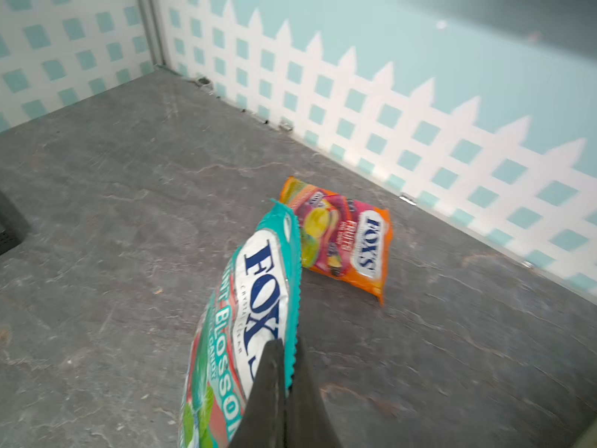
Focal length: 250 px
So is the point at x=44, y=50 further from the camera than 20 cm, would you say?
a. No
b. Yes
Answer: b
